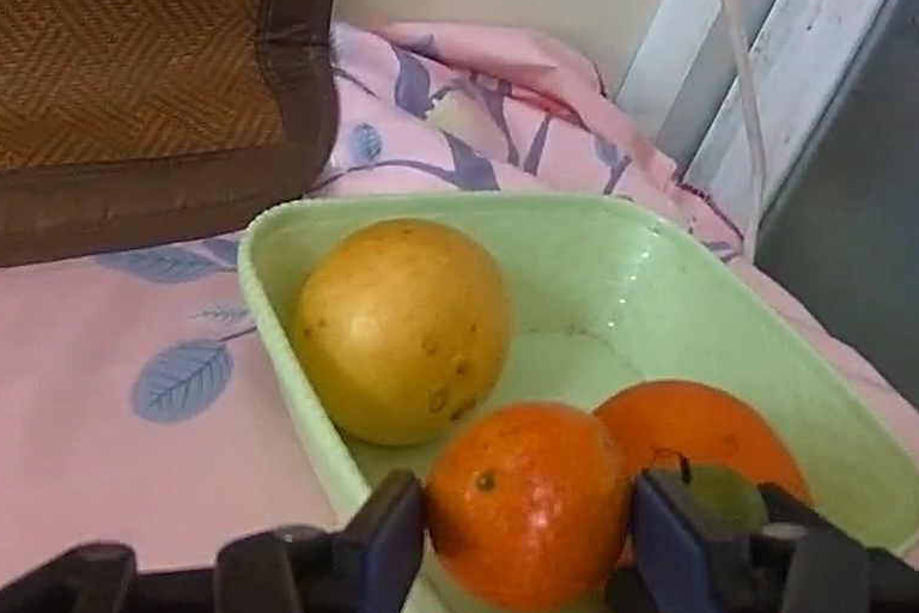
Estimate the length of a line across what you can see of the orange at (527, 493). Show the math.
True size ~ 3.4 cm
Endpoints: (527, 402), (527, 611)
Size in the image = 611 - 402 = 209 px
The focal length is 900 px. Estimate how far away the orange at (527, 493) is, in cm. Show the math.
Distance from the camera = focal length * true size / size in the image = 900 * 3.4 / 209 = 14.6 cm
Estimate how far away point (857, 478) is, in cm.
26.6
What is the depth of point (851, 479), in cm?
26.7
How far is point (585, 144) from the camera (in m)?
0.47
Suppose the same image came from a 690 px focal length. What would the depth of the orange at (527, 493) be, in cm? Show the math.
Distance from the camera = focal length * true size / size in the image = 690 * 3.4 / 209 = 11.2 cm
